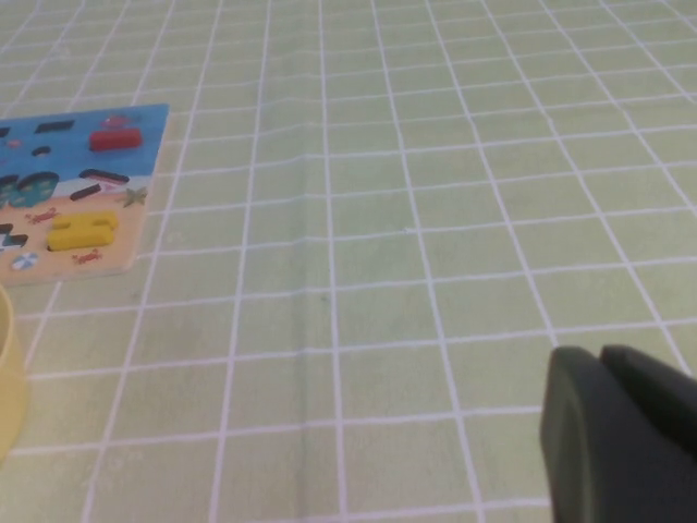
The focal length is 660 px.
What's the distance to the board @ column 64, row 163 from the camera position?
0.440 meters

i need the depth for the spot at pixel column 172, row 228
0.396 meters

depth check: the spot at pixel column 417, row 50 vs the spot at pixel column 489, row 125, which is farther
The spot at pixel column 417, row 50

